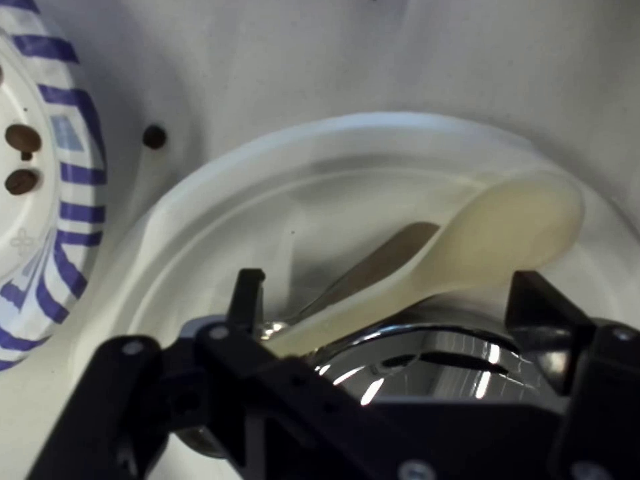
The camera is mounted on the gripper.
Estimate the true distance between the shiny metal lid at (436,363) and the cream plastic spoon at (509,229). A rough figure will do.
0.05 metres
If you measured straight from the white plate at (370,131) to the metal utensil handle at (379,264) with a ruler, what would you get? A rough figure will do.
0.05 metres
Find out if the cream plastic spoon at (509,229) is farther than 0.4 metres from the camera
no
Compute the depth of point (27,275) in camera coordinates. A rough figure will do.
0.15 metres
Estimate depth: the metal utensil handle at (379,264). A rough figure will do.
0.17 metres
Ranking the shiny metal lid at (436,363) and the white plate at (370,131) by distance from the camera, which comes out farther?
the shiny metal lid
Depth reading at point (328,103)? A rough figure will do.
0.17 metres
